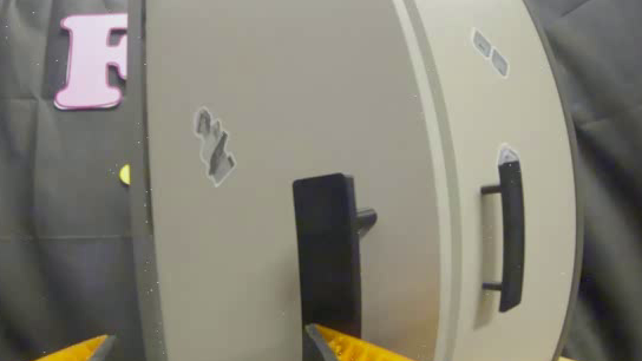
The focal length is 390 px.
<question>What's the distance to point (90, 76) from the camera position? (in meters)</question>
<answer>0.849 meters</answer>
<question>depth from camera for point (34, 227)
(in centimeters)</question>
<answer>70.5 centimeters</answer>
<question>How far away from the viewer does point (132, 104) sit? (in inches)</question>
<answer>14.0 inches</answer>
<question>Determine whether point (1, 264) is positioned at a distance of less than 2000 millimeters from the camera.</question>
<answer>yep</answer>
